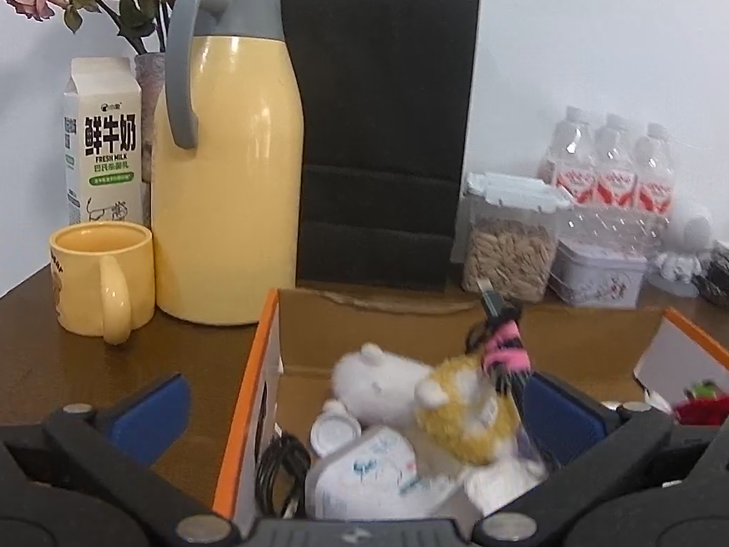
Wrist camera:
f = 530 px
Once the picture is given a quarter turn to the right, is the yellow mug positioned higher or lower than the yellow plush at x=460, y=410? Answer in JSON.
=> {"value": "higher"}
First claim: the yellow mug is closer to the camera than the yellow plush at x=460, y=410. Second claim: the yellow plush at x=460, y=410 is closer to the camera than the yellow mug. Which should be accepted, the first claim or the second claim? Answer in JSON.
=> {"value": "the second claim"}
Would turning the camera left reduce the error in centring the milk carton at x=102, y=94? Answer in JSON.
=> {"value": "yes"}
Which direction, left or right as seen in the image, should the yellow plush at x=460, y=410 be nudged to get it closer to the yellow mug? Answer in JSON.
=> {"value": "left"}
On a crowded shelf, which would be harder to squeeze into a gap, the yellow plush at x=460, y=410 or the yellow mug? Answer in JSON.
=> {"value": "the yellow mug"}
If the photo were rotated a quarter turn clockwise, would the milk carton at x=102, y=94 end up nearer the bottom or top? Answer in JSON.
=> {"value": "top"}
